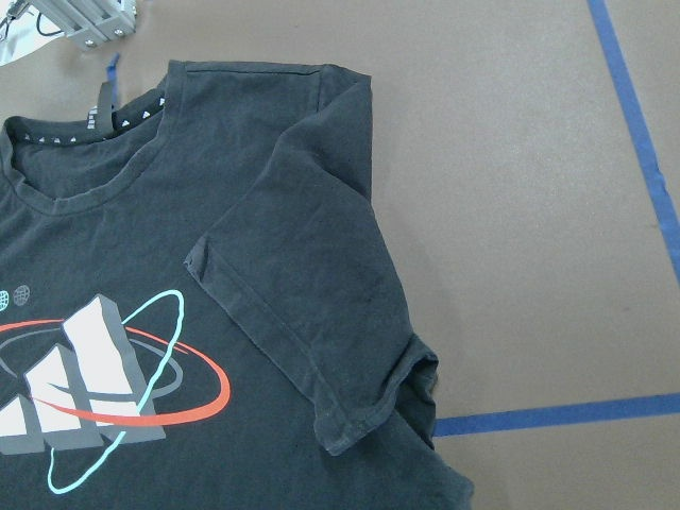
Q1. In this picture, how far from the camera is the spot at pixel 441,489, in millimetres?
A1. 270mm

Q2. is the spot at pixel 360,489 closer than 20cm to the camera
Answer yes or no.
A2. No

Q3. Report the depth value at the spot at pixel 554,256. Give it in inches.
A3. 11.6in

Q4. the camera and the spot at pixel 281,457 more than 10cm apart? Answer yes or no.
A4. Yes

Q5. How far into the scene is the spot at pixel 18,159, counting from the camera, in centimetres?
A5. 45.6cm

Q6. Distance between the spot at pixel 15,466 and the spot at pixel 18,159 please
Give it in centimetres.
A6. 26.9cm

